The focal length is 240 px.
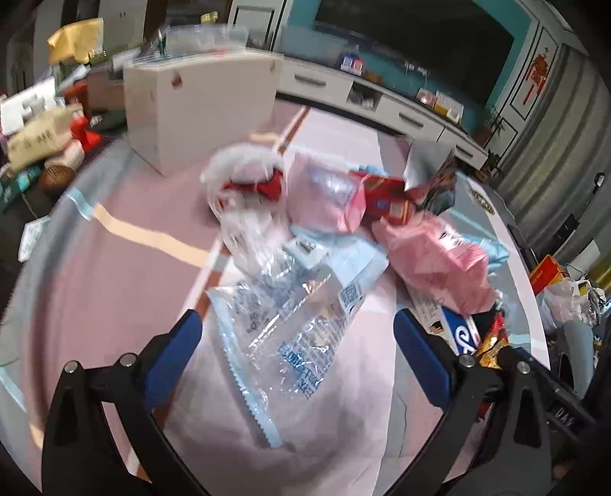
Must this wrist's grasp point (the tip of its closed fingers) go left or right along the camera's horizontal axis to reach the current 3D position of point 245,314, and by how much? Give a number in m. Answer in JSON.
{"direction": "left", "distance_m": 0.033}

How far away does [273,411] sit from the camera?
12.3 centimetres

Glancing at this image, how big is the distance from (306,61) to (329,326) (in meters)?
1.83

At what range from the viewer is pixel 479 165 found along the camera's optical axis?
1647 millimetres

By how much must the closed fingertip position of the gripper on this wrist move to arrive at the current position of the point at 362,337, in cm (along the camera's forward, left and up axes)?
(4.0, -5.2, -3.8)

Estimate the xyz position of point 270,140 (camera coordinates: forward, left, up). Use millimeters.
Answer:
(314, 38, 152)

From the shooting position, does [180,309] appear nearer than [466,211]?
Yes

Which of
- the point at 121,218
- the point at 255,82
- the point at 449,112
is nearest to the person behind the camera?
the point at 121,218

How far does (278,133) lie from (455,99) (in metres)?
2.18

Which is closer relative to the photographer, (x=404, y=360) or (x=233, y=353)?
(x=233, y=353)

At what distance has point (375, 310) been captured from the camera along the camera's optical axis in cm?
18.9

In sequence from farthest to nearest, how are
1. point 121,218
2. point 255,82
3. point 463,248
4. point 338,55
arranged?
point 338,55
point 255,82
point 121,218
point 463,248

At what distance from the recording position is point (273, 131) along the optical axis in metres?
0.34

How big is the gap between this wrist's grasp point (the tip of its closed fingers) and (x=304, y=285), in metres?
0.02

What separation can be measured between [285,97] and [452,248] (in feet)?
6.02

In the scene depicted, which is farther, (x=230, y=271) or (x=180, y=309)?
(x=230, y=271)

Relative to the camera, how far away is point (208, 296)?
15.9 centimetres

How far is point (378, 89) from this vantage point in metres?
1.39

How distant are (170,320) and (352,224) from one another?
0.514ft

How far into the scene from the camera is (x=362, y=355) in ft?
0.53

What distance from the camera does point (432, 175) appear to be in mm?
154

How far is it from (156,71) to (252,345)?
24.3cm

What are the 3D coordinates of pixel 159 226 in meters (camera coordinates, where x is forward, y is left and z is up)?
(0.185, 0.124, 0.018)

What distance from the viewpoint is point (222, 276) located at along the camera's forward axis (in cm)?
17.4

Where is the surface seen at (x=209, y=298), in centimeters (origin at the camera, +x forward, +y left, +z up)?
(15.6, 6.2, -3.8)

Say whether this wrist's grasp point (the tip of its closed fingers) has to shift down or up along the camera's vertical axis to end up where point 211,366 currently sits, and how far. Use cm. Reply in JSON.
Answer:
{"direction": "down", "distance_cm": 4.4}

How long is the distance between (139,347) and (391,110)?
6.423ft
